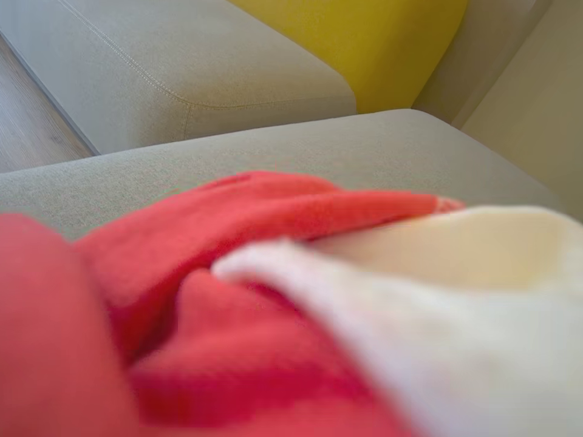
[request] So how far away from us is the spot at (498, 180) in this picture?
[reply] Roughly 51.1cm from the viewpoint.
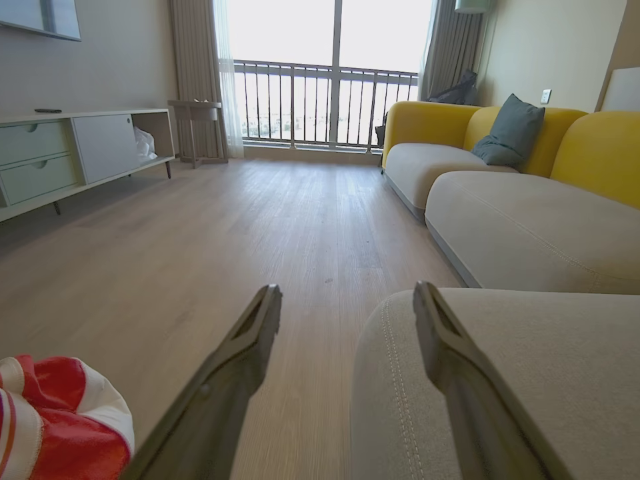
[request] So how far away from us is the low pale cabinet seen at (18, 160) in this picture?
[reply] Roughly 129.3cm from the viewpoint.
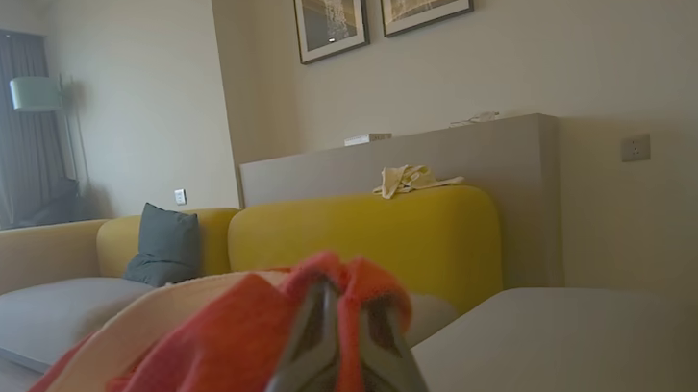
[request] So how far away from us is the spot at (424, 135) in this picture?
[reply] Roughly 164.4cm from the viewpoint.
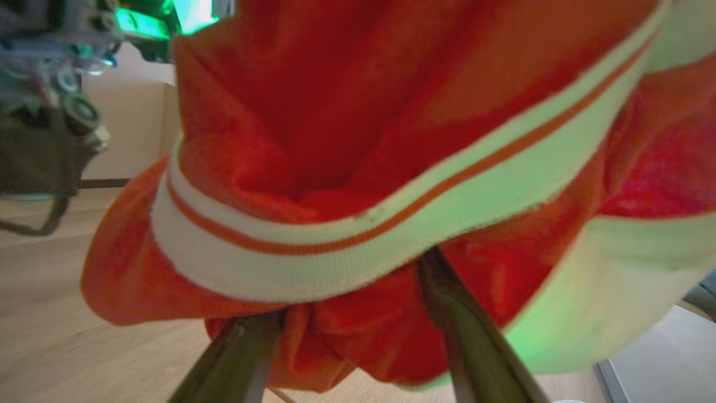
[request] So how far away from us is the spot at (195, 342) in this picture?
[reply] Roughly 67.3cm from the viewpoint.
